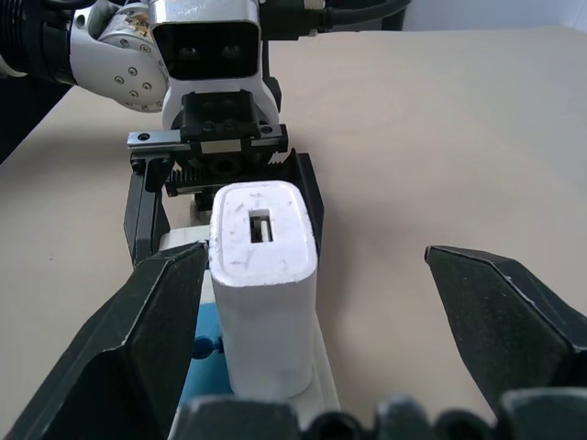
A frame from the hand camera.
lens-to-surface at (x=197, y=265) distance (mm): 102
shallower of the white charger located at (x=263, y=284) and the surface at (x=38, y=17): white charger located at (x=263, y=284)
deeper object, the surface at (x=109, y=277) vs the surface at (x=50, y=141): surface at (x=50, y=141)
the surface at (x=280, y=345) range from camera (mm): 93
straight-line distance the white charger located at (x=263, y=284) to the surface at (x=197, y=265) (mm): 31
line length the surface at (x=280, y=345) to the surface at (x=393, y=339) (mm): 81
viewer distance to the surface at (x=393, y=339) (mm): 156
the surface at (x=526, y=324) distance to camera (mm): 65
